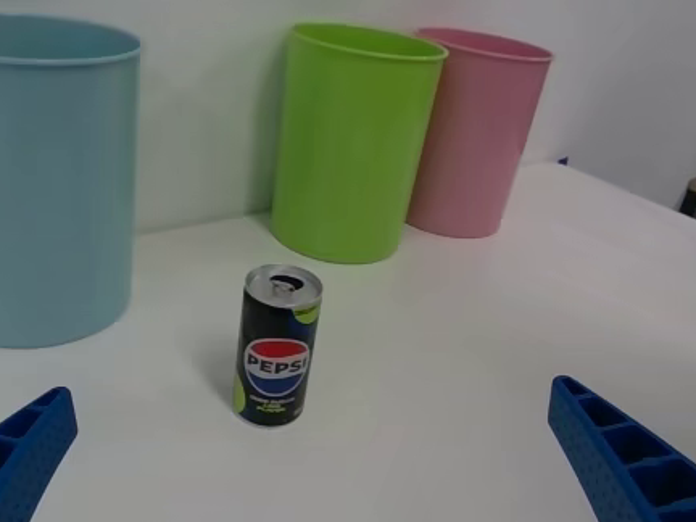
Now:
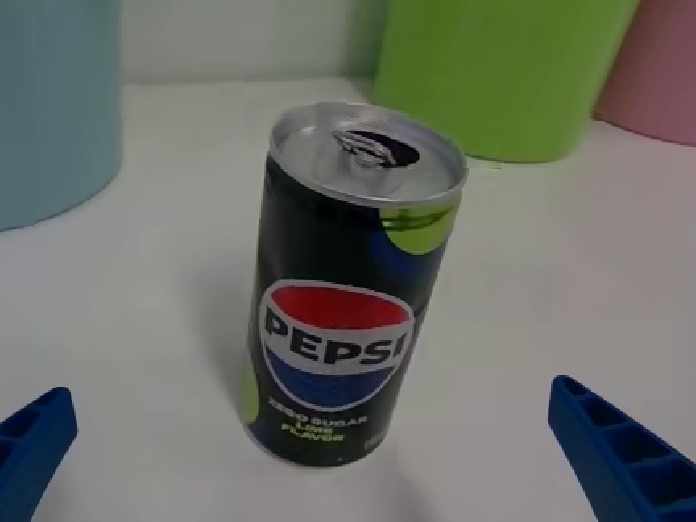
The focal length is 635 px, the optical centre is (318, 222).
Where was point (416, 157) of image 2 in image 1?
[302, 284]
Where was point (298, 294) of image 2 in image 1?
[263, 345]
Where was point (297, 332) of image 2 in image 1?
[262, 361]
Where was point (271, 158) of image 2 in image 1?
[246, 291]
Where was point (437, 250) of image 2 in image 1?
[314, 321]
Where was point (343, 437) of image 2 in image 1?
[284, 409]
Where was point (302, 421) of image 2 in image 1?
[266, 403]
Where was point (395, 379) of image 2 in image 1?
[304, 379]
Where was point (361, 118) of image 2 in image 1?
[278, 269]
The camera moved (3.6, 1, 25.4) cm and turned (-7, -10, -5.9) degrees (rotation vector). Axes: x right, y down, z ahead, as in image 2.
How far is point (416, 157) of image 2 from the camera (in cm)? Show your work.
Match in image 1: (302, 284)
Lens distortion: small
Without the rotation = (302, 284) rotated by (7, 10, 5.9) degrees = (411, 210)
Shift in y = 210 - 157 = 53 px
Pixels from centre = 210 - 222 = -12 px
Depth = (focal length * move down - pixels from centre * move ahead) / shift = (635 * 1 - (-12) * 25.4) / 53 = (635 - (-304.8)) / 53 = 939.8 / 53 = 17.7 cm
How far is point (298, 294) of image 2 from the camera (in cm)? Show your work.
Match in image 1: (263, 345)
Lens distortion: small
Without the rotation = (263, 345) rotated by (7, 10, 5.9) degrees = (366, 265)
Shift in x = 366 - 298 = 68 px
Pixels from centre = 366 - 318 = 48 px
Depth = (focal length * move right - pixels from centre * move ahead) / shift = (635 * 3.6 - 48 * 25.4) / 68 = (2286 - 1219.2) / 68 = 1066.8 / 68 = 15.7 cm
